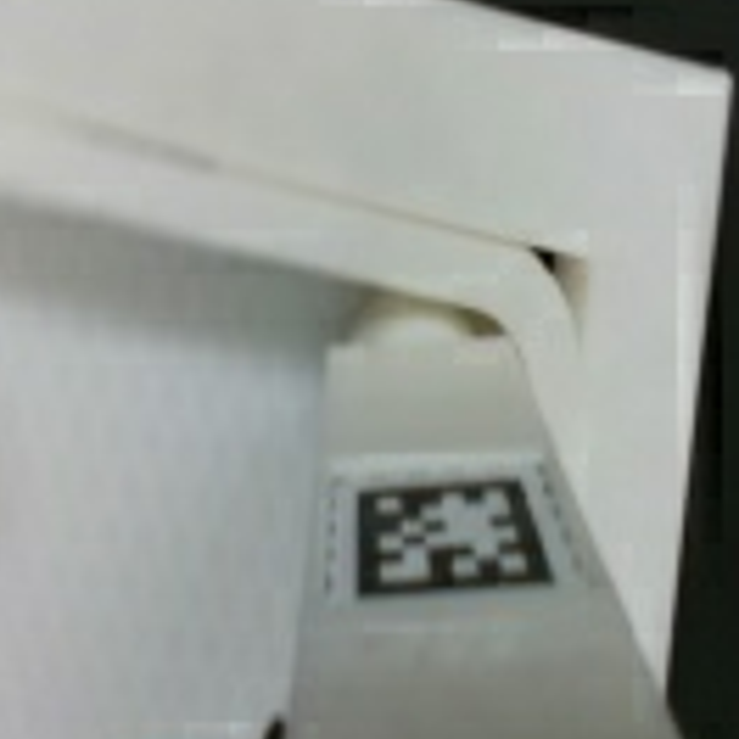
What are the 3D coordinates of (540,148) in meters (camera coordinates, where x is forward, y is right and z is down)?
(0.146, 0.028, -0.021)

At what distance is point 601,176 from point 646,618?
4.5 centimetres

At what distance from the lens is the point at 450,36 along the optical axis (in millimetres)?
143

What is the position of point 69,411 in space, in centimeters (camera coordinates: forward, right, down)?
(17.8, -5.9, 0.5)

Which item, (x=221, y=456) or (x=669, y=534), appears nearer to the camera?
(x=669, y=534)

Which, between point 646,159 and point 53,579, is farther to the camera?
point 53,579

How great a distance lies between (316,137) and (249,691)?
72 mm

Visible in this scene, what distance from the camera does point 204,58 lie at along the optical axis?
0.473 feet

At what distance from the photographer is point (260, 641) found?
18.3 cm

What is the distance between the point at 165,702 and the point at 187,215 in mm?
66

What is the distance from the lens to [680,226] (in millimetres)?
147

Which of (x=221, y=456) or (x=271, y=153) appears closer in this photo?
(x=271, y=153)

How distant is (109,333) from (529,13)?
0.089 meters

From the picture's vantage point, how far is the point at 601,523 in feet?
0.501

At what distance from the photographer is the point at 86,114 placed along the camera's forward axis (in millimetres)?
146

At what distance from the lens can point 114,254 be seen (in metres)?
0.174

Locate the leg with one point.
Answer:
(484, 691)

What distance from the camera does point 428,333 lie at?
15.6 centimetres
